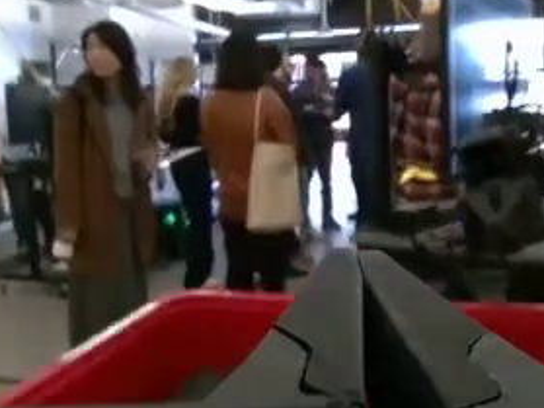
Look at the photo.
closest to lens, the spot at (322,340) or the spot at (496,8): The spot at (322,340)
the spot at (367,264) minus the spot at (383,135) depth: -1.22 metres
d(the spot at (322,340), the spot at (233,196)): 2.96 metres
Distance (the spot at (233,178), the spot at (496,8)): 1.87 metres
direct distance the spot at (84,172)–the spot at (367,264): 2.26 metres
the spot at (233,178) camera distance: 3.01 metres
